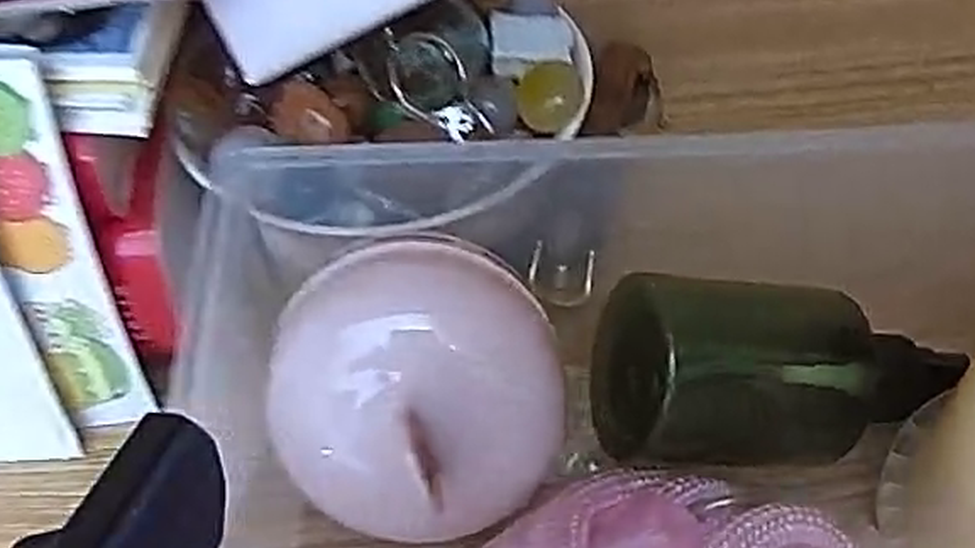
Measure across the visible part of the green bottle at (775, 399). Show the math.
Physical size ~ 3.8 cm
Edges: (771, 462), (784, 287)
Size in the image = sqrt((784 - 771)**2 + (462 - 287)**2) = 175 px
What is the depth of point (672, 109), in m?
0.345
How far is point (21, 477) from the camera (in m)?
0.219
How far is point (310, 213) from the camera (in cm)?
21.3
